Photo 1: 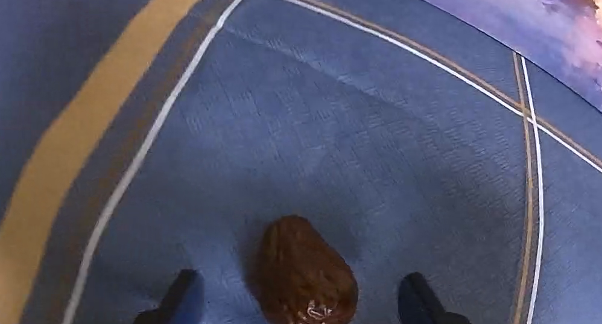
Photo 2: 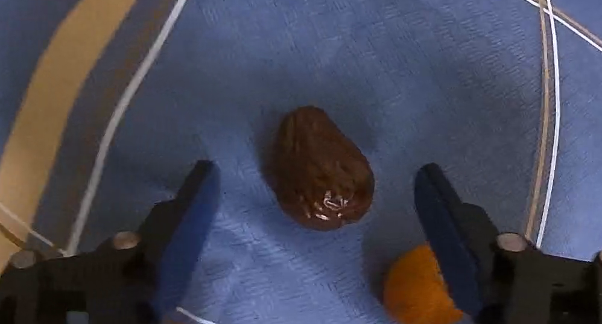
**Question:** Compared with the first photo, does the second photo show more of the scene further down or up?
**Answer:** Down.

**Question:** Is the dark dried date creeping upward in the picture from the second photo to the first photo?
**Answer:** No.

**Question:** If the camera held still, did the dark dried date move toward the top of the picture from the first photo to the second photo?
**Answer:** Yes.

